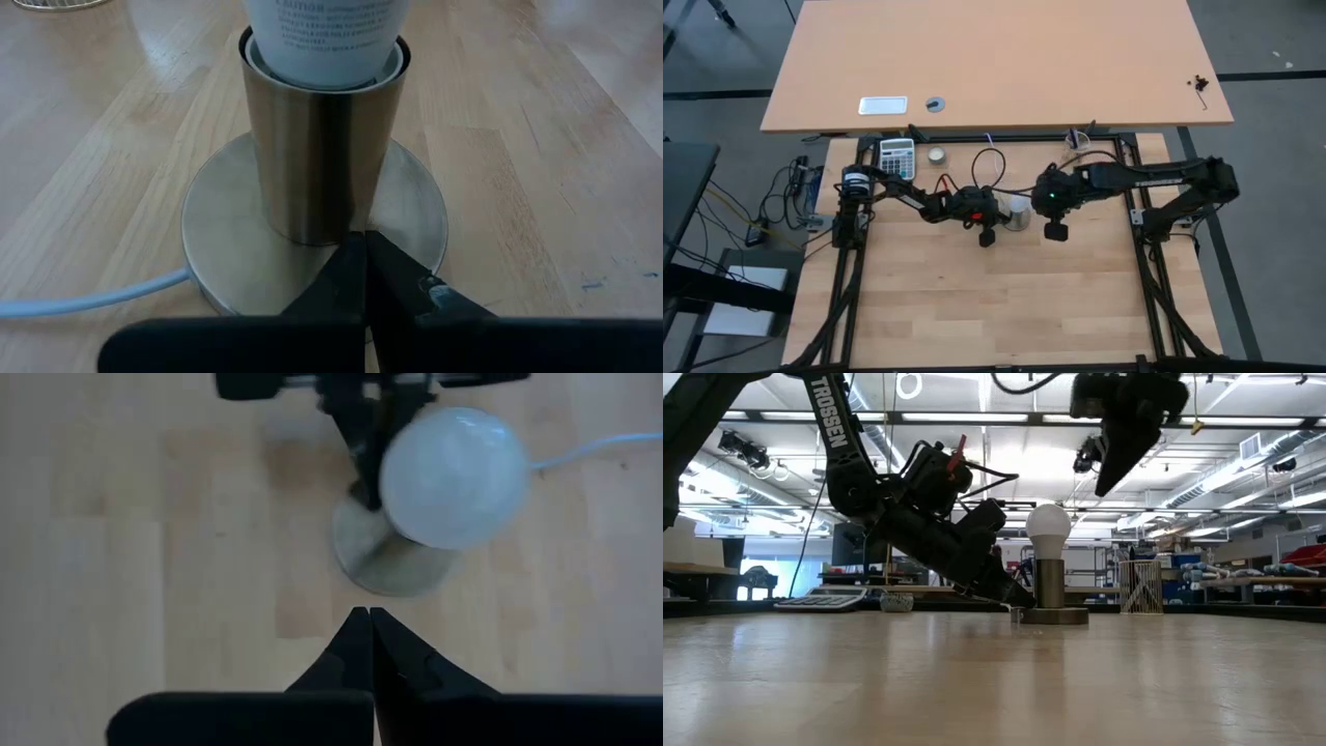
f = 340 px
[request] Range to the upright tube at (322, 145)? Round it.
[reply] 9 centimeters
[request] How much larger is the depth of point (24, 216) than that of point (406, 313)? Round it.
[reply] 8 centimeters
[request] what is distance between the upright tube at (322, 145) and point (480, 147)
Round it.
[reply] 12 centimeters
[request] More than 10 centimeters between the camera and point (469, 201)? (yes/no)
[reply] yes
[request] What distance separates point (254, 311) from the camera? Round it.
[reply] 11 centimeters
